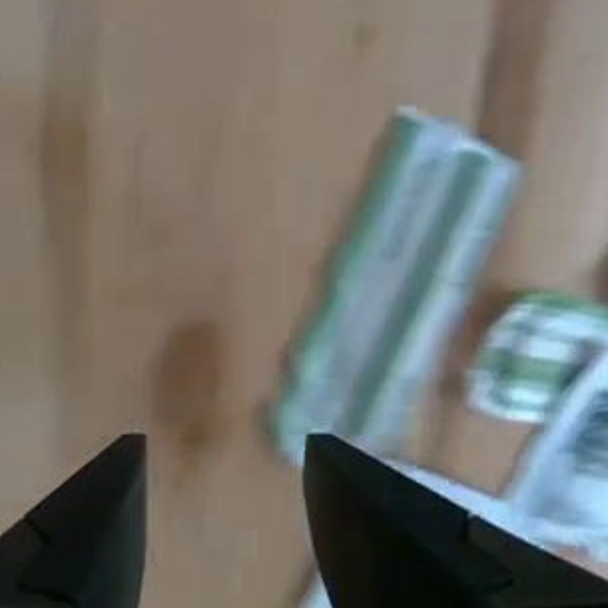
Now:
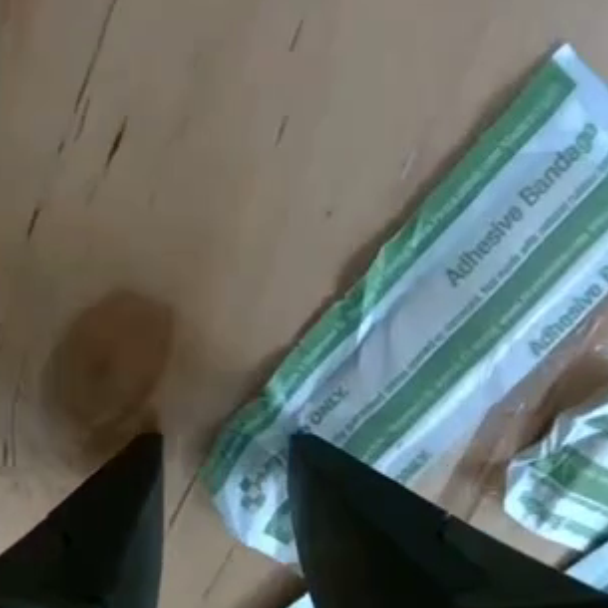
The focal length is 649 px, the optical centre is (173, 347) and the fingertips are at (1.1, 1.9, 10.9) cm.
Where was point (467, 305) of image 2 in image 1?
[404, 273]
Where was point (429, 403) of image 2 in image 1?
[401, 344]
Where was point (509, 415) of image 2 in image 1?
[453, 337]
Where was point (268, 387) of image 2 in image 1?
[292, 361]
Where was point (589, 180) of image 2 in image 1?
[451, 174]
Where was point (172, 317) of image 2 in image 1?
[218, 333]
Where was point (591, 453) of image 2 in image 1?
[517, 349]
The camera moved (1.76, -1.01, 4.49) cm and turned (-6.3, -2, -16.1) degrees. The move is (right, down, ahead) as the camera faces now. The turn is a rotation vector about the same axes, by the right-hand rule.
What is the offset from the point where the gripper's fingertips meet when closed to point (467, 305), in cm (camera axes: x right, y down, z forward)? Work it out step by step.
Same point in image 1: (404, 273)
Lens distortion: small
With the camera's turn undone = (404, 273) rotated by (6.3, 2, 16.1) degrees = (455, 272)
Shift in y = 272 − 305 = -33 px
Pixels from centre = 272 − 347 = -75 px
Depth = (focal length × move down − pixels from centre × move ahead) ÷ shift = (649 × (-1.01) − (-75) × 4.49) ÷ (-33) = (-655.49 − (-336.75)) ÷ (-33) = -318.74 ÷ (-33) = 9.7 cm
Right of the camera = (x − centre x) × depth ÷ focal length = (467 − 173) × 9.7 ÷ 649 = 4.4 cm
Down from the camera = (y − centre y) × depth ÷ focal length = (305 − 347) × 9.7 ÷ 649 = -0.6 cm
Offset = (right, down, depth) − fingertips = (4.4, -0.6, 9.7) − (1.1, 1.9, 10.9) = (3.3, -2.5, -1.2) cm
Between the fingers? no
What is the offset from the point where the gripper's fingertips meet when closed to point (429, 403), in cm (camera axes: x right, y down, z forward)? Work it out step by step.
Same point in image 1: (401, 344)
Lens distortion: small
With the camera's turn undone = (401, 344) rotated by (6.3, 2, 16.1) degrees = (429, 340)
Shift in y = 340 − 403 = -63 px
Pixels from centre = 340 − 347 = -7 px
Depth = (focal length × move down − pixels from centre × move ahead) ÷ shift = (649 × (-1.01) − (-7) × 4.49) ÷ (-63) = (-655.49 − (-31.43)) ÷ (-63) = -624.06 ÷ (-63) = 9.9 cm
Right of the camera = (x − centre x) × depth ÷ focal length = (429 − 173) × 9.9 ÷ 649 = 3.9 cm
Down from the camera = (y − centre y) × depth ÷ focal length = (403 − 347) × 9.9 ÷ 649 = 0.9 cm
Offset = (right, down, depth) − fingertips = (3.9, 0.9, 9.9) − (1.1, 1.9, 10.9) = (2.8, -1.0, -1.0) cm
Between the fingers? maybe
